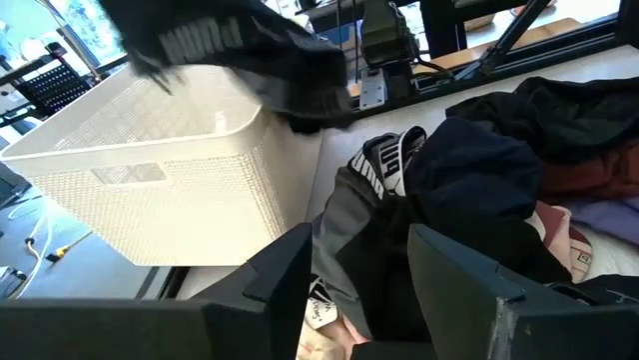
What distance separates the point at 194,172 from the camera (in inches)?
12.41

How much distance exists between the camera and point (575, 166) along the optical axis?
0.324 m

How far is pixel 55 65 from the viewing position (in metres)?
1.878

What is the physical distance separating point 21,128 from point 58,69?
2132mm

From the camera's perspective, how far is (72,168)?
32.8 centimetres

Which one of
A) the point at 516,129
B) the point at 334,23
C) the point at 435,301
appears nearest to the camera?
the point at 435,301

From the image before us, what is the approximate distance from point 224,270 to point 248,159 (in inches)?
9.32

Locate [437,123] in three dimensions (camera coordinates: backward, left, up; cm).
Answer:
(-54.2, -19.4, 10.1)

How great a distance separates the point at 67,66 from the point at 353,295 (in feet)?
7.770

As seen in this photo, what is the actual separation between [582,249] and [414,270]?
0.956 ft

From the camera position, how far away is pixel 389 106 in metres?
0.621

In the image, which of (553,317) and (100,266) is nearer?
(553,317)

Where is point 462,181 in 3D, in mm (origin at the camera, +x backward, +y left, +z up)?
(-286, -125, 2)

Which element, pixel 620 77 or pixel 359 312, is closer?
pixel 359 312

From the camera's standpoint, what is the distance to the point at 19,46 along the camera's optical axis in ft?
9.561

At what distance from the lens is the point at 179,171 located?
317 millimetres

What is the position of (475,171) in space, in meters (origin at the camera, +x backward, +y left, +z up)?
(-0.291, -0.139, 0.011)

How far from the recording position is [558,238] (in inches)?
11.65

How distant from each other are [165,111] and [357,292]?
52.0 centimetres

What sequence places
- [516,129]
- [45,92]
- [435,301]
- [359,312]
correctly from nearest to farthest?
1. [435,301]
2. [359,312]
3. [516,129]
4. [45,92]

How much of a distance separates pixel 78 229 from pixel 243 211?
10.349ft

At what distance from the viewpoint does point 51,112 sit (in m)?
2.043

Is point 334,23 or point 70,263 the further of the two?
point 70,263
